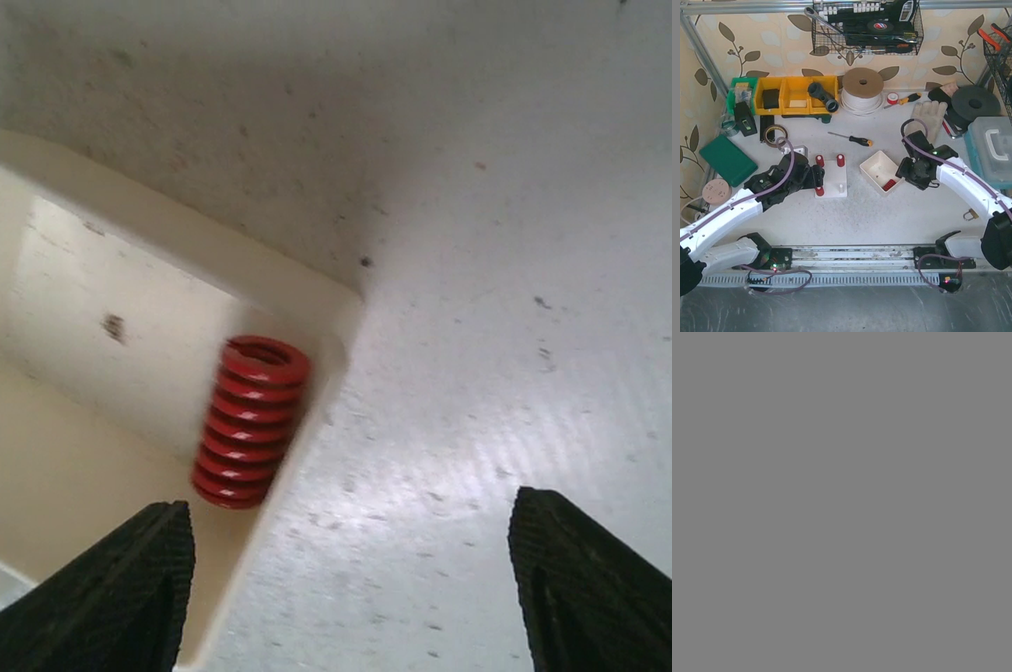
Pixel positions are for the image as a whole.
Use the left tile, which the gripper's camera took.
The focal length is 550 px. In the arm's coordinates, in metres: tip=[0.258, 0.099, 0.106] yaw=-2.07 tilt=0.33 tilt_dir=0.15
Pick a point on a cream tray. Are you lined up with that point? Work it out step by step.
Cream tray: pixel (62, 463)
Going straight down, the gripper lands at: (401, 376)
Gap right in the image ≈ -0.115 m
Gap up in the image ≈ -0.031 m
Image right, in the arm's axes = (cos(yaw), sin(yaw)) = (cos(-2.07), sin(-2.07)) = (-0.479, -0.878)
Image up, in the arm's axes = (-sin(yaw), cos(yaw)) = (0.878, -0.479)
Move = gap right · image right + gap up · image up = -0.115 · (-0.479, -0.878) + (-0.031) · (0.878, -0.479) = (0.028, 0.116) m
New position = tip + move = (0.258, 0.099) + (0.028, 0.116) = (0.286, 0.215) m
Length of the move = √(0.028² + 0.116²) = 0.119 m
Lined up (within 0.02 m)? 0.119 ≥ 0.02, so no
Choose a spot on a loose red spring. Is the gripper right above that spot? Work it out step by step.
Loose red spring: pixel (252, 422)
Going straight down, the gripper lands at: (401, 376)
Gap right in the image ≈ -0.046 m
Gap up in the image ≈ -0.012 m
Image right, in the arm's axes = (cos(yaw), sin(yaw)) = (cos(-2.07), sin(-2.07)) = (-0.479, -0.878)
Image up, in the arm's axes = (-sin(yaw), cos(yaw)) = (0.878, -0.479)
Move = gap right · image right + gap up · image up = -0.046 · (-0.479, -0.878) + (-0.012) · (0.878, -0.479) = (0.011, 0.046) m
New position = tip + move = (0.258, 0.099) + (0.011, 0.046) = (0.269, 0.145) m
Length of the move = √(0.011² + 0.046²) = 0.047 m
Lined up (within 0.02 m)? 0.047 ≥ 0.02, so no
